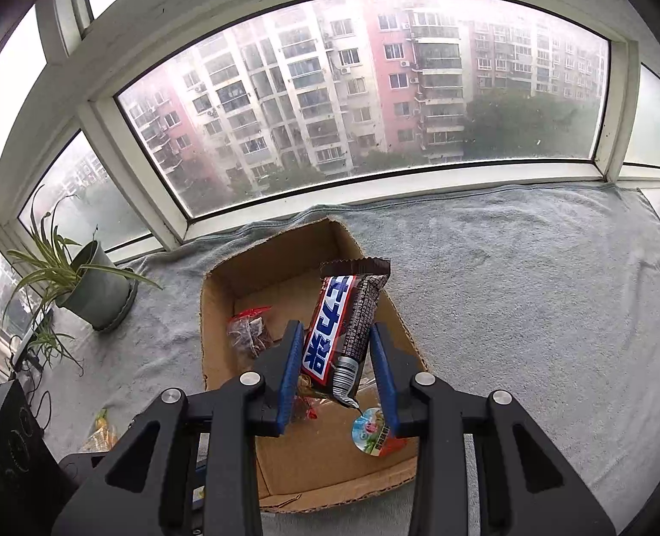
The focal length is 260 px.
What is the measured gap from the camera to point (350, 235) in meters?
0.262

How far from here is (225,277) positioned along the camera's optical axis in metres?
0.295

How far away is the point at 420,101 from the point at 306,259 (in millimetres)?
263

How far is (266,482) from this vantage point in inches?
6.93

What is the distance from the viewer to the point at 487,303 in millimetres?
242

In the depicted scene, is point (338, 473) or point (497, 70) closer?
point (338, 473)

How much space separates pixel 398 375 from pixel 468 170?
0.385 m

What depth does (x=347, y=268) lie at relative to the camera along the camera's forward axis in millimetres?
126

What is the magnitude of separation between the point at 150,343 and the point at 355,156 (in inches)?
16.27

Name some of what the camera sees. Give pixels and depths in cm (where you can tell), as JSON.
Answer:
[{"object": "brown chocolate bar", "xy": [340, 329], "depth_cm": 10.9}, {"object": "potted plant", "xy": [93, 287]}]

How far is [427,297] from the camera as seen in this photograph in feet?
0.875

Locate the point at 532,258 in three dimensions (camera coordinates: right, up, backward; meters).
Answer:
(0.250, 0.010, -0.255)

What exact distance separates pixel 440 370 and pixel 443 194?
0.255 meters

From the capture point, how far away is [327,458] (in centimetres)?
18.5

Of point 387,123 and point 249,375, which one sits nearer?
point 249,375

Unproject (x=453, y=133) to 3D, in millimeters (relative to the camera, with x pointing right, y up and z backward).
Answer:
(183, 198, -322)

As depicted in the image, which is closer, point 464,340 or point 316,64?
point 464,340

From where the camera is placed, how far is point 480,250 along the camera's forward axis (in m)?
0.284
